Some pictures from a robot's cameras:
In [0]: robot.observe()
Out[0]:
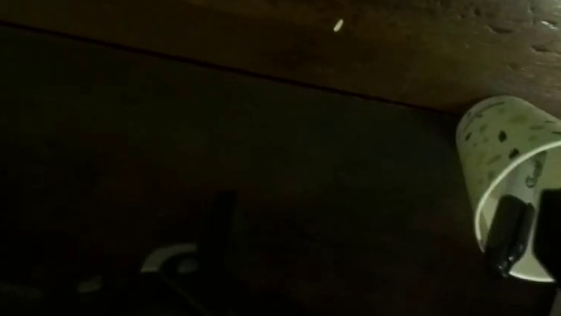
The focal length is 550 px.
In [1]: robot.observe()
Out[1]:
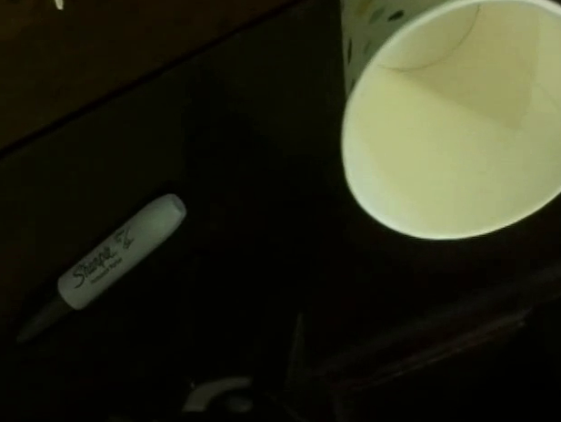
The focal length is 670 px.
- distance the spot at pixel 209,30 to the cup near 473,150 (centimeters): 13.2
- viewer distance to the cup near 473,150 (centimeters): 25.6
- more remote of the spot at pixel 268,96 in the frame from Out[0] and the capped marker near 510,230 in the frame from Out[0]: spot at pixel 268,96 in the frame from Out[0]
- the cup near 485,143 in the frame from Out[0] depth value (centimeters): 33.6
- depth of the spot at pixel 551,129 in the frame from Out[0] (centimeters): 30.3
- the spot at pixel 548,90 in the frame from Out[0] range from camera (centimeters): 38.6
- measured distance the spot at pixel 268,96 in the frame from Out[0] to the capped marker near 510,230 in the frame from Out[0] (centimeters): 18.4
